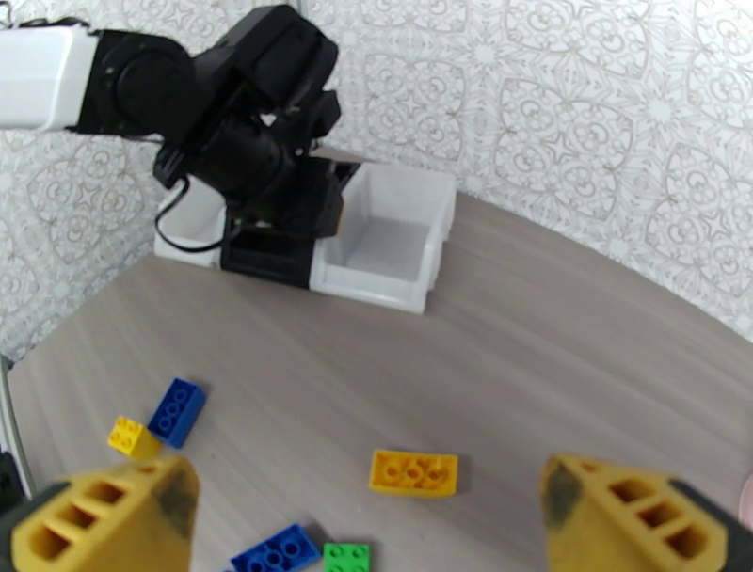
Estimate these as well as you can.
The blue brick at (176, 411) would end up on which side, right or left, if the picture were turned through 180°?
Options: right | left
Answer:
right
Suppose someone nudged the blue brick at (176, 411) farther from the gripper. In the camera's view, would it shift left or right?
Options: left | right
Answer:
left
